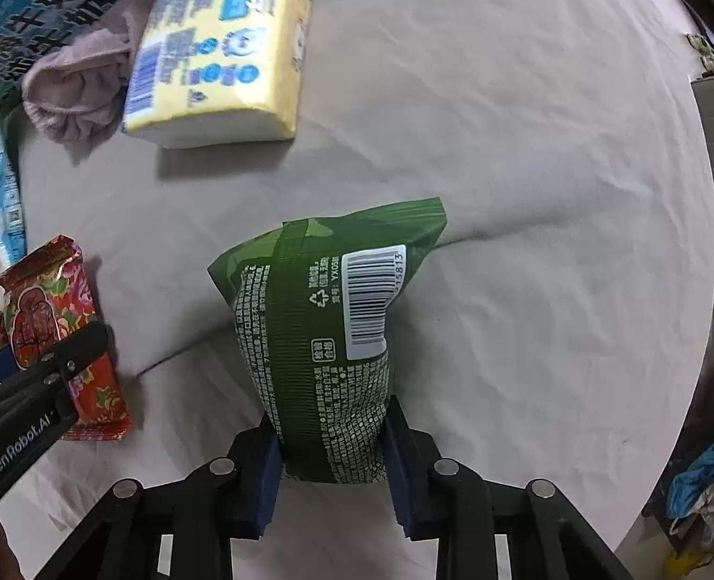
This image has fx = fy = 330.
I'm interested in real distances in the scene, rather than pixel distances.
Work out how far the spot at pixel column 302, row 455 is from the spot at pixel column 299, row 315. Roughly 1.8 inches
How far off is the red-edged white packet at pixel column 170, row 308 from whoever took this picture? Not in this picture
